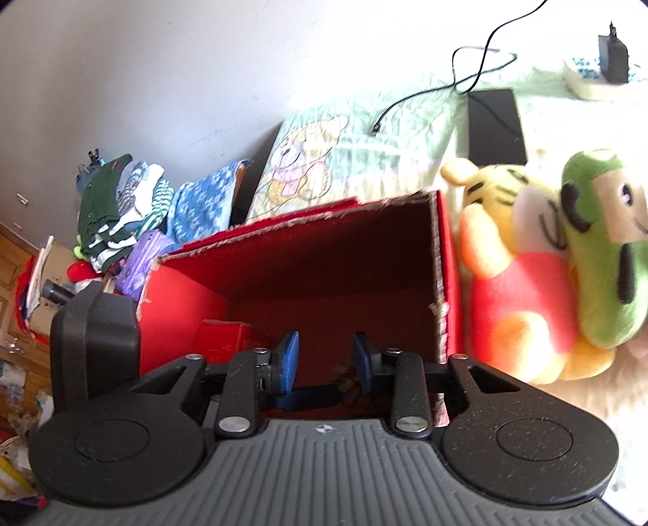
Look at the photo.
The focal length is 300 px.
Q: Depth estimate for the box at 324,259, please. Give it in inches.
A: around 9.8 inches
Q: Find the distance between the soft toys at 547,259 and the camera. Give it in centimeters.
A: around 16.1 centimeters
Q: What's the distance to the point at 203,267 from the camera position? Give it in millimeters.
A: around 301 millimeters
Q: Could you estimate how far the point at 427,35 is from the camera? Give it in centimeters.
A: around 39.8 centimeters
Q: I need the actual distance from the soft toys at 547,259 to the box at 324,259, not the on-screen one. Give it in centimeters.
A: around 17.2 centimeters
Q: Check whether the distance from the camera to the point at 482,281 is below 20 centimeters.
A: yes
